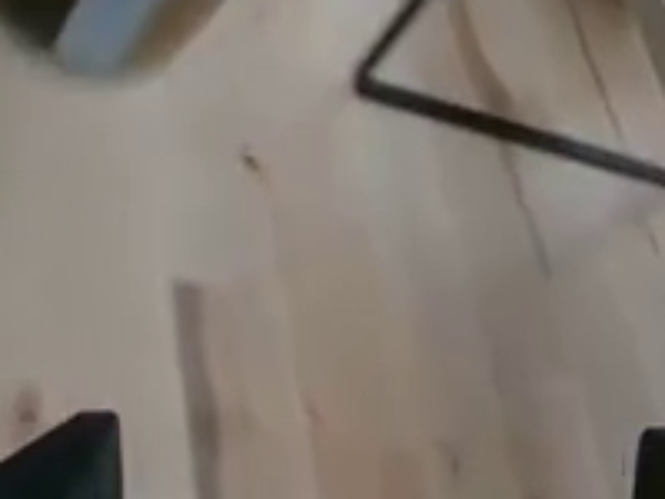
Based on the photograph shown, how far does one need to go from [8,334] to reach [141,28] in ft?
0.424

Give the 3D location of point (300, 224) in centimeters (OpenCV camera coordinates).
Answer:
(-1.2, -0.9, 40.7)

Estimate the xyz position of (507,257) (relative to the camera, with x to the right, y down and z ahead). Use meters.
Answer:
(0.073, 0.004, 0.461)

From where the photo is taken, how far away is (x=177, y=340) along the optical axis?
1.144 ft

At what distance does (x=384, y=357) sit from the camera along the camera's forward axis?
1.289ft

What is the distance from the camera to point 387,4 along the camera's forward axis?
1.695 ft

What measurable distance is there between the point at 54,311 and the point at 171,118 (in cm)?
10.2

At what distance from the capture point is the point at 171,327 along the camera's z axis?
351 mm

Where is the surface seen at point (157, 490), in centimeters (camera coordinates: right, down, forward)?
(-5.2, 7.2, 31.6)

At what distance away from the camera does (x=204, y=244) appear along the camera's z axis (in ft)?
1.236

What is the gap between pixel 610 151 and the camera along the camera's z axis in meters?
0.550

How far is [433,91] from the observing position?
49.8 cm

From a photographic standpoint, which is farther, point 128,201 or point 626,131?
point 626,131

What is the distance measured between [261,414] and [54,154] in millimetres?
112

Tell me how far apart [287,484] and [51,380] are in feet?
0.268

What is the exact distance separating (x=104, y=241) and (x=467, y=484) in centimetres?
15.2

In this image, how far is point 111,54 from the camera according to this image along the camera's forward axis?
237 mm

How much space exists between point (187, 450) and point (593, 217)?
0.258m

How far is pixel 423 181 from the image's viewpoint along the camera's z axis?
0.459 metres
